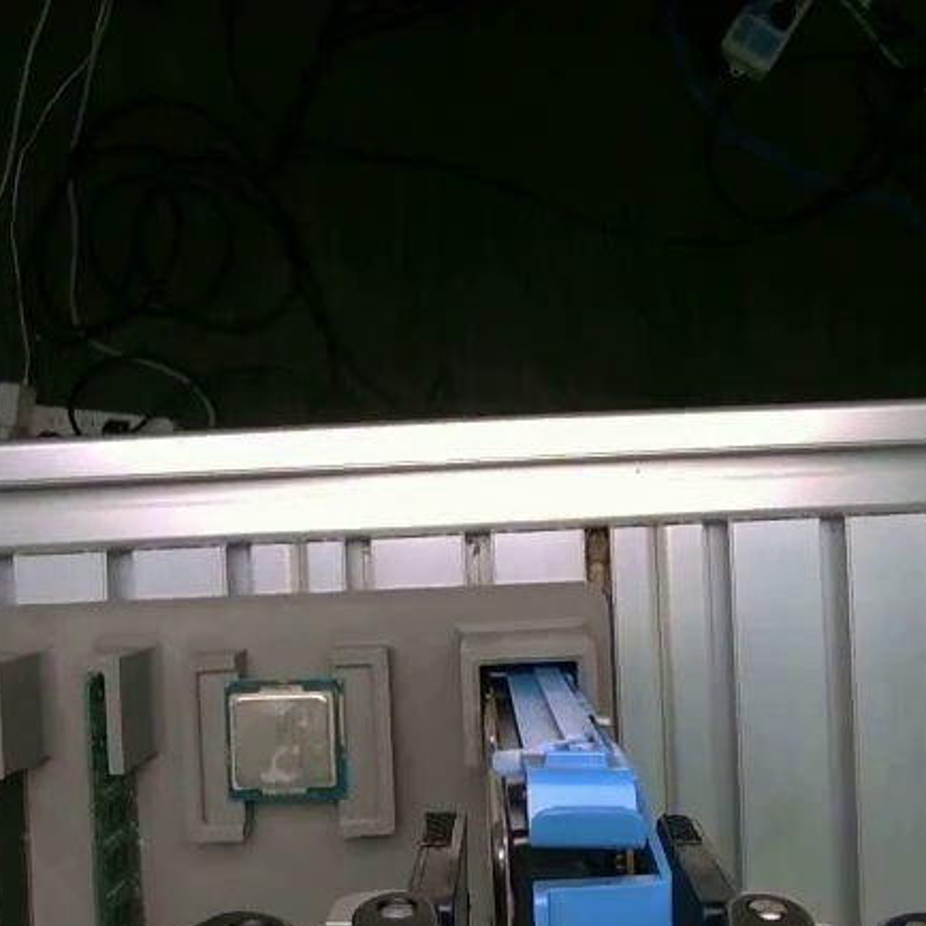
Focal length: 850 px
estimated width of the square silver processor chip at (284,724): 33 mm
lens-to-square silver processor chip at (284,724) distance: 261 mm
